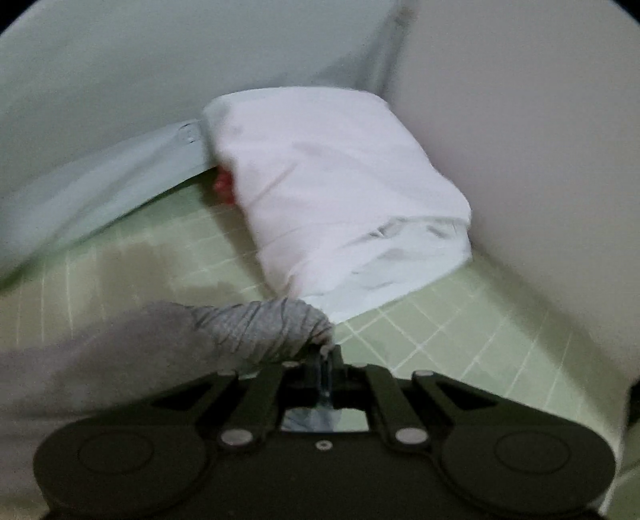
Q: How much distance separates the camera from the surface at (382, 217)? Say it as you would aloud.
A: nine inches
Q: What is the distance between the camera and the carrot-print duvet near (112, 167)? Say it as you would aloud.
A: carrot-print duvet not found
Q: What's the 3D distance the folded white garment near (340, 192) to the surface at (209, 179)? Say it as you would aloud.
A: eleven inches
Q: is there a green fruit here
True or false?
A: false
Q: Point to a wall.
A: (520, 140)
